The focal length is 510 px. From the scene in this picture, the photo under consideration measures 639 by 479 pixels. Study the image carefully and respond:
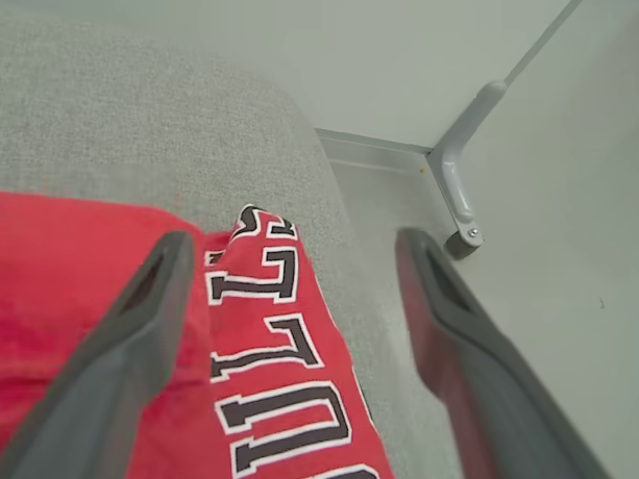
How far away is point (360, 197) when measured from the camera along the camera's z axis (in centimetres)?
95.1

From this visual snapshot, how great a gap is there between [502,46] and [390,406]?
0.722 metres

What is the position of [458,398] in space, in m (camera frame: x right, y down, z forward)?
(0.021, 0.024, 0.081)

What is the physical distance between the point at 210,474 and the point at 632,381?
3.528 feet

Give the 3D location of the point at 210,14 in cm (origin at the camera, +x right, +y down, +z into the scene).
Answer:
(-14.1, -29.3, 63.7)

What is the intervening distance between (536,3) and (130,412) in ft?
2.812

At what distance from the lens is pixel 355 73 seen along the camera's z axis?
0.782 m

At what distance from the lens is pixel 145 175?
261 millimetres

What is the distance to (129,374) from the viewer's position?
0.075 m

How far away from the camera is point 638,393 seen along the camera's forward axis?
1002 mm

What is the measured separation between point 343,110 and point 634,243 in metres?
0.862

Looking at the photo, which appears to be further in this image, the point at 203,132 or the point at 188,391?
the point at 203,132

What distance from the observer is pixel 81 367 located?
0.237ft

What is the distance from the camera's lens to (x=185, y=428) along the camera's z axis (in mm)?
173

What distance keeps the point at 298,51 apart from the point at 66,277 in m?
0.621

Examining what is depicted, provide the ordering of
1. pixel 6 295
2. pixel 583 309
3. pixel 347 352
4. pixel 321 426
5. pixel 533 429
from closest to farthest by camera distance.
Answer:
pixel 533 429, pixel 6 295, pixel 321 426, pixel 347 352, pixel 583 309

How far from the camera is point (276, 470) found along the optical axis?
18.7 centimetres

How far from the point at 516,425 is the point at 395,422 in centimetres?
19.4

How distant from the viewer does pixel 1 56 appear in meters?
0.265

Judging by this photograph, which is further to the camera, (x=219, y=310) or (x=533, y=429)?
(x=219, y=310)

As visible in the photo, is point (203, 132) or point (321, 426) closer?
point (321, 426)

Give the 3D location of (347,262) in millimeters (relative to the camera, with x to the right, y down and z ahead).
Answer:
(16, 13, 297)

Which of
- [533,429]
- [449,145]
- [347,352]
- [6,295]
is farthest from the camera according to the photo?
[449,145]
